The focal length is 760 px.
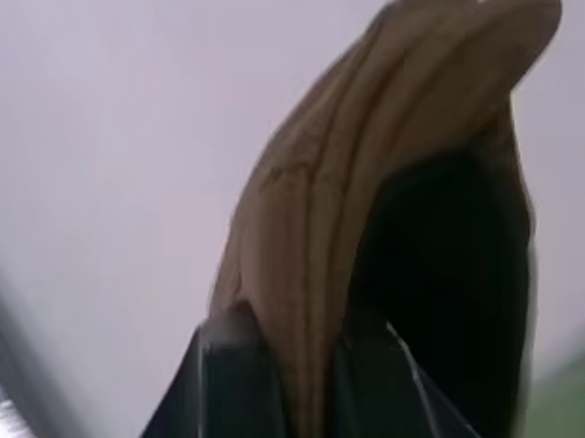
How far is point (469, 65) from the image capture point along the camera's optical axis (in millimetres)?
100

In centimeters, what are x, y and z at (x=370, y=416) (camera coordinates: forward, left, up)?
(6.7, -0.7, -1.8)

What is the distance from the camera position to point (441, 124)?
96mm

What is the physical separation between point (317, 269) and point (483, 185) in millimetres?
48

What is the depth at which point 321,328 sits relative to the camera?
7.4cm

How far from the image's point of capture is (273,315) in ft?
0.246

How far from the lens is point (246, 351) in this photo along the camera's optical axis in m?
0.072

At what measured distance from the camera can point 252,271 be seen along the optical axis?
0.079m

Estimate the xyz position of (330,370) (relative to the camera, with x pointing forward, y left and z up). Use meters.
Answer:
(0.073, -0.004, -0.015)

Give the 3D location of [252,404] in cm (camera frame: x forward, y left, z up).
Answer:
(6.6, 0.4, -1.7)

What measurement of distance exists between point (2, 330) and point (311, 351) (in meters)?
0.954

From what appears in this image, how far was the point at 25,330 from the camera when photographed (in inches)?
36.37

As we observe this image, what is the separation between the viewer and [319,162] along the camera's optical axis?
83 mm

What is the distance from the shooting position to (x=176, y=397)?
0.070m
